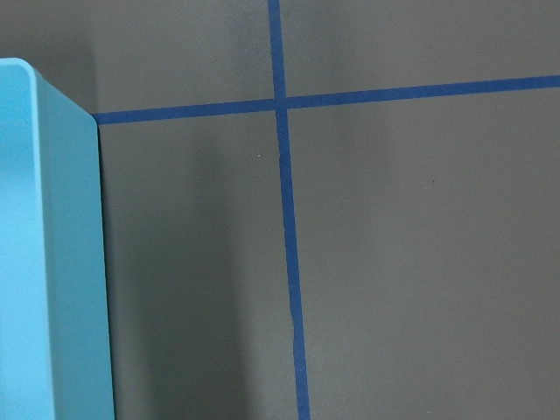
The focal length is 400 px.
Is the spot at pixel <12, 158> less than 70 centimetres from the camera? Yes
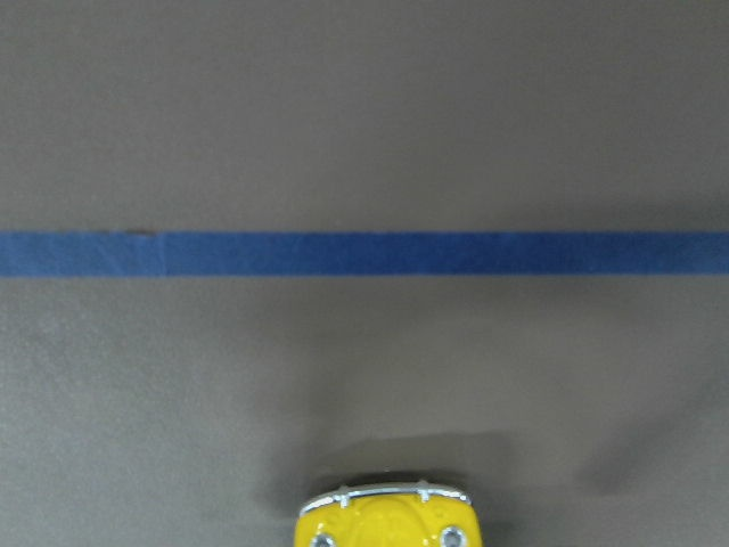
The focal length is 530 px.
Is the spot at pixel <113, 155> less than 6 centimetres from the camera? No
